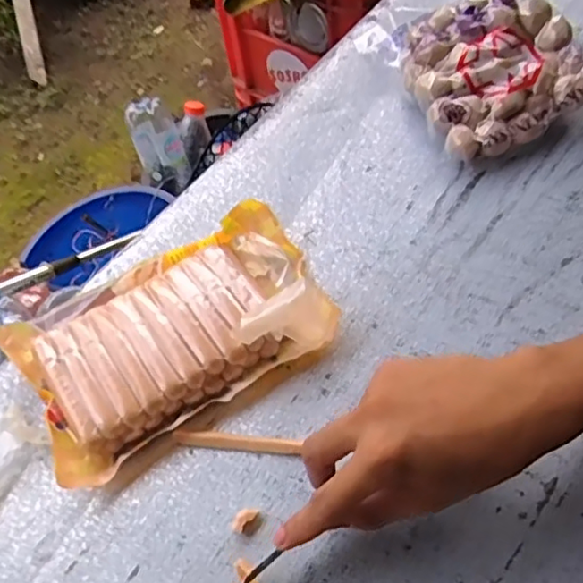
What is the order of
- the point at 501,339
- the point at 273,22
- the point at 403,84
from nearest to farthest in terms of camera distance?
the point at 501,339, the point at 403,84, the point at 273,22

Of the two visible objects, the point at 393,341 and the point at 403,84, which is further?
the point at 403,84

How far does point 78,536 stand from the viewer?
0.390 m

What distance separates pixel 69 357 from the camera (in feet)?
1.413

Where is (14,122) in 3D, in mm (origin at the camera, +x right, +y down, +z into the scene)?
(-909, -561, 2069)

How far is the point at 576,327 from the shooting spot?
0.422m

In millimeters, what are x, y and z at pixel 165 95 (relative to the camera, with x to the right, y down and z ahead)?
(-407, -644, 2017)

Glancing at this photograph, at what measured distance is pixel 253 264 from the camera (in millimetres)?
477

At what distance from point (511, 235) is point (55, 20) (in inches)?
91.58

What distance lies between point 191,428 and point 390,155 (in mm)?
292

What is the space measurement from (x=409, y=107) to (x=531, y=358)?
30.9cm

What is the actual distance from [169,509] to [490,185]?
35.1 centimetres

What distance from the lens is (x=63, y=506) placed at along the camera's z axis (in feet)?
1.315

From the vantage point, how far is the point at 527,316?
0.431m

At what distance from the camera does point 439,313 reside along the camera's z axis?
44.0cm

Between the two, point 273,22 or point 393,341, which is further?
point 273,22

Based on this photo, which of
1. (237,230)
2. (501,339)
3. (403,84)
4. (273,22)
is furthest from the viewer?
(273,22)

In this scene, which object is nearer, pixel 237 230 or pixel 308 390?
pixel 308 390

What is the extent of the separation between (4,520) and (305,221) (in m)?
0.301

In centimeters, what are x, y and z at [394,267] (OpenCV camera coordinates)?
(8.1, -1.9, 46.8)

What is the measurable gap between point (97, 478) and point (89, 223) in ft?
1.923

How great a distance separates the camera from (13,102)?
212.9 centimetres

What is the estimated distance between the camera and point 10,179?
1.912 metres
